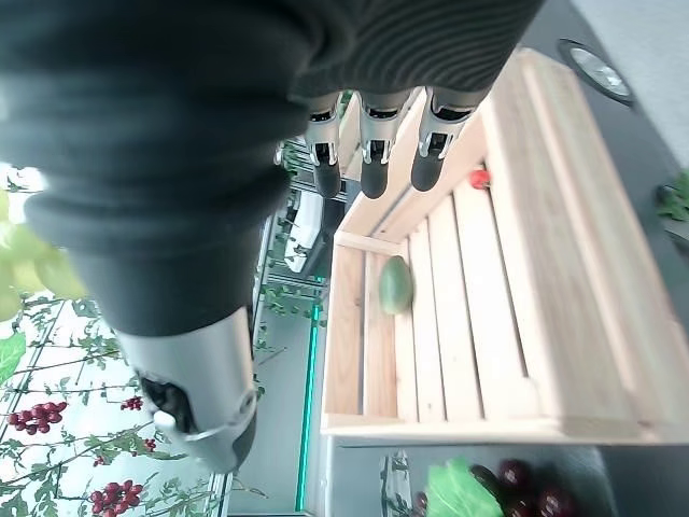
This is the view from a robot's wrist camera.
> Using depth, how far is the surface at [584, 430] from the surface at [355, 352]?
38.2 centimeters.
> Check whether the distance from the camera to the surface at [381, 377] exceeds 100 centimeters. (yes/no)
No.
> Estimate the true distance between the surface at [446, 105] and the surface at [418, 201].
42.0 centimeters.
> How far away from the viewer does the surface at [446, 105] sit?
12.9 centimeters.
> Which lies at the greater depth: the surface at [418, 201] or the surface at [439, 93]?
The surface at [418, 201].
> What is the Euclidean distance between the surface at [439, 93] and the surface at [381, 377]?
48.7 centimeters.
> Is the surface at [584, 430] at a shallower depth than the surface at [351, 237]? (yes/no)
Yes.
